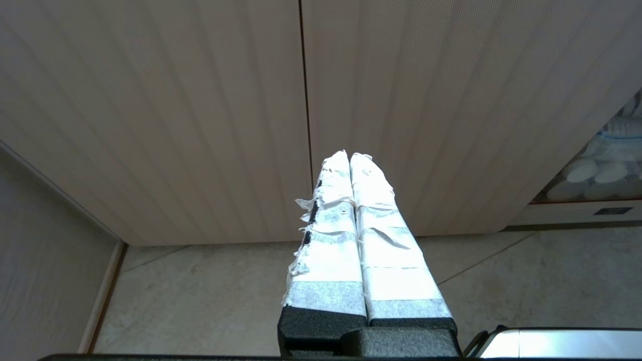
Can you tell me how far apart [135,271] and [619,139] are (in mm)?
1036

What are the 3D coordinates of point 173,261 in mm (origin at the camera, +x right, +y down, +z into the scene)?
(-356, 197, 796)

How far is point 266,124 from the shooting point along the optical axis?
1.460 ft

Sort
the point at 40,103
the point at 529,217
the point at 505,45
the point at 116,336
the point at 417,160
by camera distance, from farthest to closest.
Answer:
the point at 529,217, the point at 116,336, the point at 417,160, the point at 40,103, the point at 505,45

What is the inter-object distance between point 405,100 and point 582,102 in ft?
0.781

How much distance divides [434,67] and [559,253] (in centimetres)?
67.6

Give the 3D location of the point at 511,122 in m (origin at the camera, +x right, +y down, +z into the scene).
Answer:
(0.265, -0.080, 0.460)

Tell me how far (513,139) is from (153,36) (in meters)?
0.489

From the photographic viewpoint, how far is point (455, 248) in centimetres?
80.2

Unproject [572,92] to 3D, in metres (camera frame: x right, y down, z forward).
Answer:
(0.319, -0.111, 0.418)

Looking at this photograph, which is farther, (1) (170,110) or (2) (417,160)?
(2) (417,160)

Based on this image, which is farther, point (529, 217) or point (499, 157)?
point (529, 217)

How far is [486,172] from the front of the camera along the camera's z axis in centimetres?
56.1

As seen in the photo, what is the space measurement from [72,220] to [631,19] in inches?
35.72

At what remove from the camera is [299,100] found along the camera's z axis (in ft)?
1.349

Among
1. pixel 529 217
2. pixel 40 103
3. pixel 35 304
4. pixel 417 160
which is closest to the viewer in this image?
pixel 40 103

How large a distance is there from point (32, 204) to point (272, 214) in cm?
41.5

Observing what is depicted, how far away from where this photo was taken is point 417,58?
0.368 meters

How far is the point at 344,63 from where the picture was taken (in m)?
0.370

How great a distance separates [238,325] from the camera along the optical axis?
2.326 feet

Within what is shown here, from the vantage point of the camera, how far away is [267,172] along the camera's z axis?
53.5 cm

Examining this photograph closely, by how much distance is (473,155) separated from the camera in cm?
52.1
